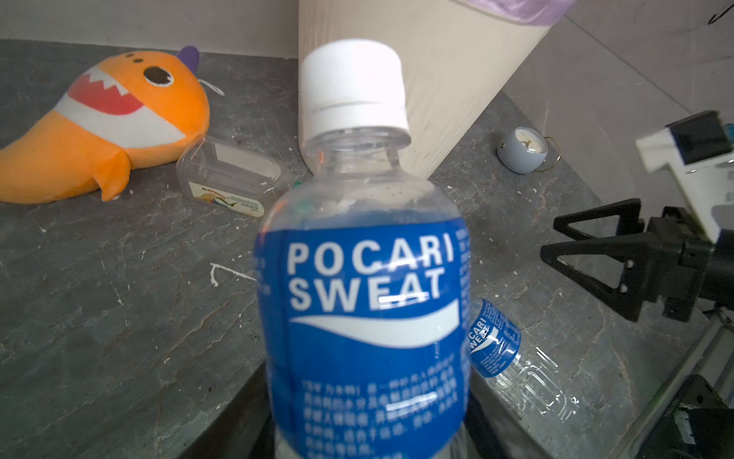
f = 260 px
Q1. Distance from the spot at (523, 144) to the blue-labelled plastic bottle @ (366, 297) in centimetres?
A1. about 56.0 centimeters

Q2. Depth reading at the blue-labelled plastic bottle @ (366, 297) in centimetres?
A2. about 5.1 centimeters

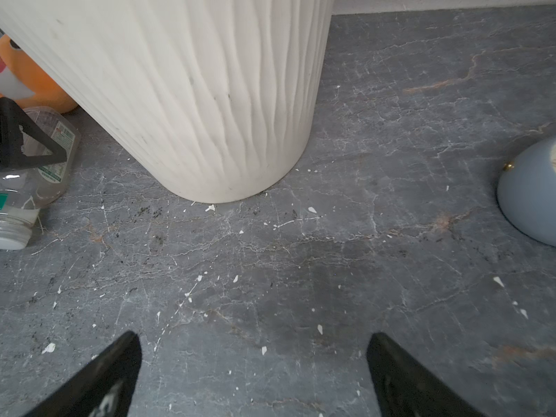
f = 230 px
Q3. Distance from the spot at (225, 227) to the spot at (7, 300) in centimetres?
A3. about 24.6 centimeters

Q4. Depth reading at the spot at (225, 227) in centimetres?
A4. about 24.6 centimeters

